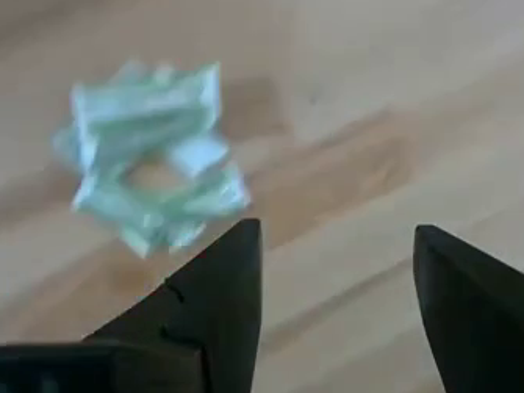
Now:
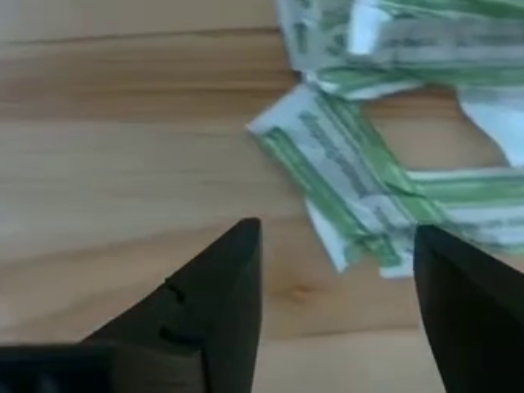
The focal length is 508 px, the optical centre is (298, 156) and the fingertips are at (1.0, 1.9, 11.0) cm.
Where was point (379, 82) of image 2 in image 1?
[116, 163]
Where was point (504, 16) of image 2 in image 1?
[151, 117]
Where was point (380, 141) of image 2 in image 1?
[136, 187]
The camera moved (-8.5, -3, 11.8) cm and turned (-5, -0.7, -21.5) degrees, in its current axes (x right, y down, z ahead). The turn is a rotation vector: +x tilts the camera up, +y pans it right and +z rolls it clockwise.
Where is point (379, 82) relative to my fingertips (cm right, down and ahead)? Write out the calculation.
Match in image 1: (116, 163)
Lens distortion: small
Corrected for the turn = (116, 163) rotated by (5, 0.7, 21.5) degrees = (140, 53)
Shift in x = 140 - 379 = -239 px
Pixels from centre = 140 - 298 = -158 px
Depth = (focal length * move right - pixels from centre * move ahead) / shift = (508 * (-8.5) - (-158) * 11.8) / (-239) = (-4318 - (-1864.4)) / (-239) = -2453.6 / (-239) = 10.3 cm
Right of the camera = (x - centre x) * depth / focal length = (379 - 298) * 10.3 / 508 = 1.6 cm
Down from the camera = (y - centre y) * depth / focal length = (82 - 156) * 10.3 / 508 = -1.5 cm
From the fingertips = (right, down, depth) - fingertips = (1.6, -1.5, 10.3) - (1.0, 1.9, 11.0) = (0.6, -3.4, -0.7) cm
If I closed now, would that point be between the fingertips? no
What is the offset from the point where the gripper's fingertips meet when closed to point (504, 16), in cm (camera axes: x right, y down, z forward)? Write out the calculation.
Match in image 1: (151, 117)
Lens distortion: small
Corrected for the turn = (151, 117) rotated by (5, 0.7, 21.5) degrees = (188, 22)
Shift in x = 188 - 504 = -316 px
Pixels from centre = 188 - 298 = -110 px
Depth = (focal length * move right - pixels from centre * move ahead) / shift = (508 * (-8.5) - (-110) * 11.8) / (-316) = (-4318 - (-1298)) / (-316) = -3020 / (-316) = 9.6 cm
Right of the camera = (x - centre x) * depth / focal length = (504 - 298) * 9.6 / 508 = 3.9 cm
Down from the camera = (y - centre y) * depth / focal length = (16 - 156) * 9.6 / 508 = -2.6 cm
From the fingertips = (right, down, depth) - fingertips = (3.9, -2.6, 9.6) - (1.0, 1.9, 11.0) = (2.9, -4.5, -1.4) cm
If I closed now, would that point be between the fingertips? no
